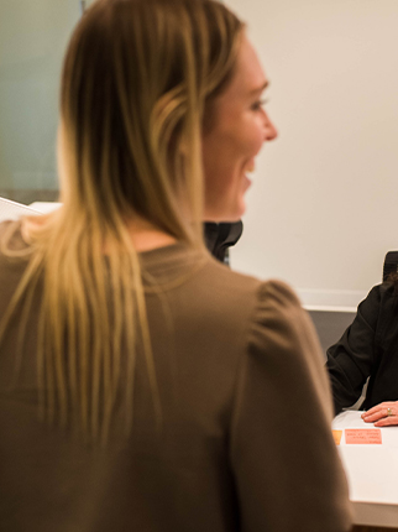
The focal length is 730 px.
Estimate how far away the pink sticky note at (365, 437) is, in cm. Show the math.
Endpoints: (344, 436), (381, 436)
Real span ~ 8.4 cm
Span in the image = 381 - 344 = 37 px
Depth = focal length * real span / span in the image = 730 * 8.4 / 37 = 165.7 cm
